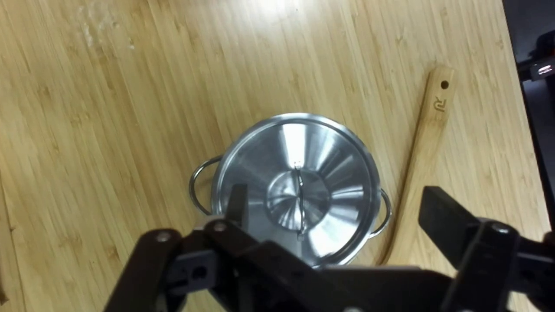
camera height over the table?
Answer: ~27.6 centimeters
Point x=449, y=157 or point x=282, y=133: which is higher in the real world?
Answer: Point x=282, y=133
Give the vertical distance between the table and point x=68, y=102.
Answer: ~0.0 centimeters
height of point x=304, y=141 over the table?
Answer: ~6.9 centimeters
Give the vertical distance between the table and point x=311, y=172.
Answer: ~6.8 centimeters
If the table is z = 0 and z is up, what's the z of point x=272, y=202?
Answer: ~6.8 centimeters
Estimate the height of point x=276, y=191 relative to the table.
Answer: ~6.8 centimeters
